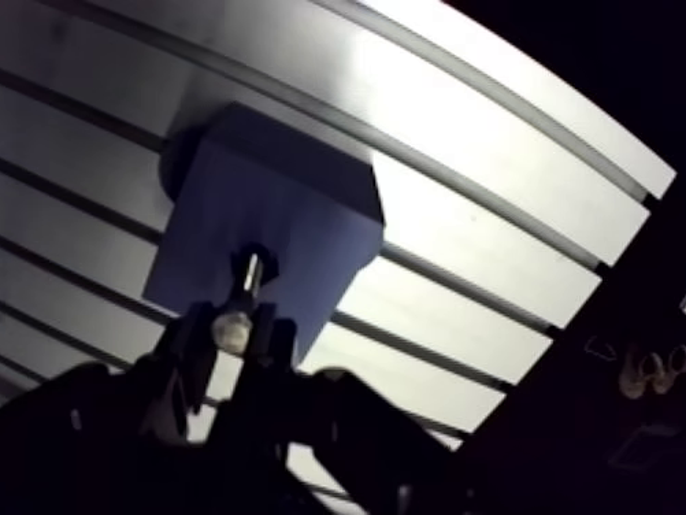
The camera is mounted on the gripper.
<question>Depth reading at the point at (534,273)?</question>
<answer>Around 284 mm.</answer>
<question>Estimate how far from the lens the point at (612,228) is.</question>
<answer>Around 271 mm.</answer>
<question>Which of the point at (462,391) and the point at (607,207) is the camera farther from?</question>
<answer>The point at (462,391).</answer>
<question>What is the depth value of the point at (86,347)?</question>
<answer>Around 310 mm.</answer>
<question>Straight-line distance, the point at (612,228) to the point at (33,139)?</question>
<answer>Around 324 mm.</answer>
